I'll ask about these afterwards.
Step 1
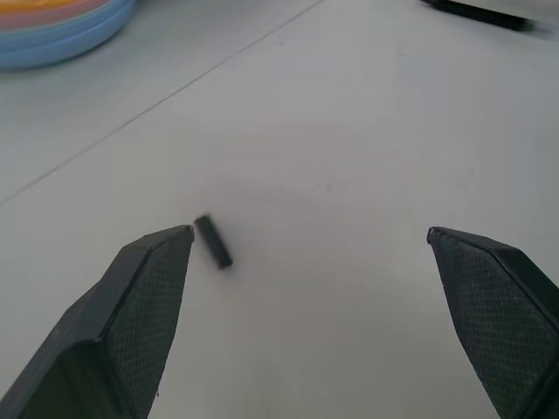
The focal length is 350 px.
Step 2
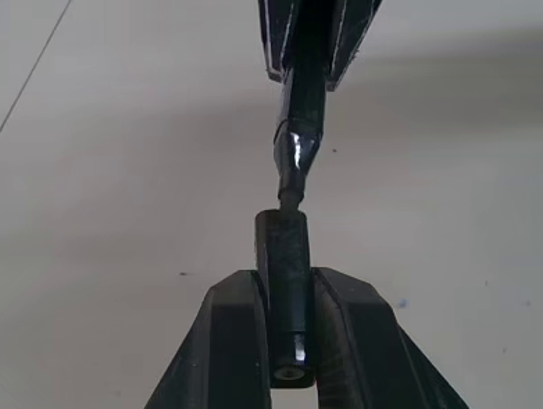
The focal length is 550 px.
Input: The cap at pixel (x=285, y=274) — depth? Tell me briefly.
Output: Depth: 9.6 centimetres.
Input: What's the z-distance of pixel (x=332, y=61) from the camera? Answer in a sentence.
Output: The depth is 12.0 centimetres.
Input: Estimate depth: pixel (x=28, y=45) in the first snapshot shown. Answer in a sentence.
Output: It's about 25.4 centimetres away.
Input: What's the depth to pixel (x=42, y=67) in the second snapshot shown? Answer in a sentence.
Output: That's 33.4 centimetres.
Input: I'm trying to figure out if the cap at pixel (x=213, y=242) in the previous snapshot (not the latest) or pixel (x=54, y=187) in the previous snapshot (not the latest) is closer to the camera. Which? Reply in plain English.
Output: The cap at pixel (x=213, y=242) in the previous snapshot (not the latest).
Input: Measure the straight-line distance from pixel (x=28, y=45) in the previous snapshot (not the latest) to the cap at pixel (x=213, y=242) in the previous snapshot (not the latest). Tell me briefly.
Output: Roughly 21.9 centimetres.
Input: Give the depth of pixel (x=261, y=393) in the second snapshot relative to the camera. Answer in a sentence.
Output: The camera is 6.4 centimetres from pixel (x=261, y=393) in the second snapshot.
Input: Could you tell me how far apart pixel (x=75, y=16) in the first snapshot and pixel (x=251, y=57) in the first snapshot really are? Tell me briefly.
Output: roughly 13.9 centimetres
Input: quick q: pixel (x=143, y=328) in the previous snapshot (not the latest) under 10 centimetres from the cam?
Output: yes
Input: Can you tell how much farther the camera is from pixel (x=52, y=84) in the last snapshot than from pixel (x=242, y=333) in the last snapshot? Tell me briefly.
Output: About 24.6 centimetres.
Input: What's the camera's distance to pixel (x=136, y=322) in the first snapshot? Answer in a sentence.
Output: It's roughly 6.5 centimetres from the lens.
